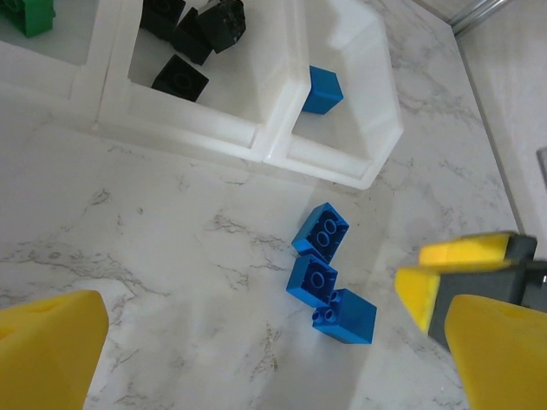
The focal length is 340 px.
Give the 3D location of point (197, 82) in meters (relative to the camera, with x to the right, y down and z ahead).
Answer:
(-0.059, -0.095, 0.262)

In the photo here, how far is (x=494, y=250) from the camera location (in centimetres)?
24.2

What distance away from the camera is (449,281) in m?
0.18

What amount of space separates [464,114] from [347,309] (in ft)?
1.62

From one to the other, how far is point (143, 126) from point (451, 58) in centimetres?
64.3

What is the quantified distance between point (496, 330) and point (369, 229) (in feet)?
0.95

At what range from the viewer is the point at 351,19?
348 millimetres

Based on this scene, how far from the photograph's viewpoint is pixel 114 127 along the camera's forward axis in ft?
0.79

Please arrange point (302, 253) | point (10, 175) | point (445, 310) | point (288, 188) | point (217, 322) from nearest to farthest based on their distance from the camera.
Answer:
point (445, 310) → point (10, 175) → point (217, 322) → point (302, 253) → point (288, 188)

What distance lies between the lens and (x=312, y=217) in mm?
302

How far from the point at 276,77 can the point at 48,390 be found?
0.761 feet

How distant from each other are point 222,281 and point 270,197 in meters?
0.09

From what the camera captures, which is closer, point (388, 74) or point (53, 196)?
point (53, 196)

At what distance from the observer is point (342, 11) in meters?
0.34

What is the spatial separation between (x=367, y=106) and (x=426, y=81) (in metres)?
0.28

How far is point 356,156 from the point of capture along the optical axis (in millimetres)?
336

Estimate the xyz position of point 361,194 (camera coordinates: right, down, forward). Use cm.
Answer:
(9.5, -1.1, 37.0)

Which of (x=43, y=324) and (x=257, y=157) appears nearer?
(x=43, y=324)

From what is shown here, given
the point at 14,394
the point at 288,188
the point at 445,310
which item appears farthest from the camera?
the point at 288,188

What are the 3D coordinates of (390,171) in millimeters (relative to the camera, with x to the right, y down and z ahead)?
(143, -41, 415)

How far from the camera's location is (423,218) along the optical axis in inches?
16.67

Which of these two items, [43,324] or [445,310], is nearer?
[43,324]

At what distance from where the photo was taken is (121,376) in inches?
7.82
